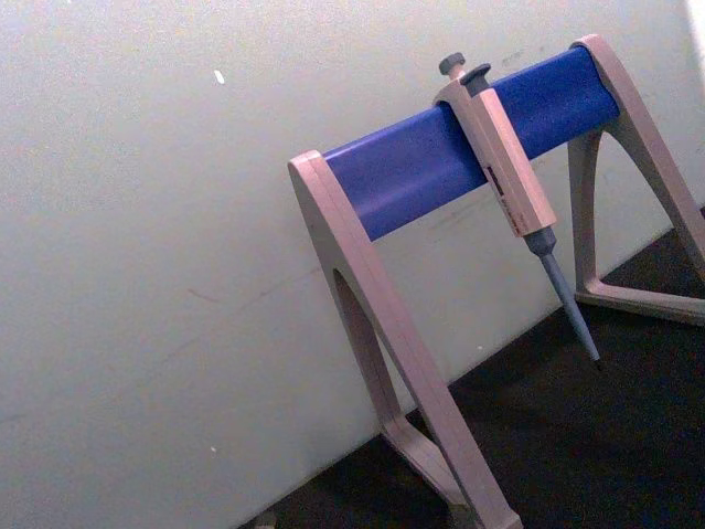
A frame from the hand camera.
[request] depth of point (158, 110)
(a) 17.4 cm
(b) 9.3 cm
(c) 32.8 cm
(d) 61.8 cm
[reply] (c) 32.8 cm
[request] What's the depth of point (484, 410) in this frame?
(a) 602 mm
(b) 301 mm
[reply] (b) 301 mm
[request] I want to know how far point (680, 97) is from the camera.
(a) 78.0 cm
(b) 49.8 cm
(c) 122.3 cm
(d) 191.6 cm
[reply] (b) 49.8 cm
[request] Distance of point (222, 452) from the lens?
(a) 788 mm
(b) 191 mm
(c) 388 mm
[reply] (c) 388 mm
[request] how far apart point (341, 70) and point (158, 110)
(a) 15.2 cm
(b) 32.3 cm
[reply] (a) 15.2 cm
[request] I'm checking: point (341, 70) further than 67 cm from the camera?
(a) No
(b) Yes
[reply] (a) No
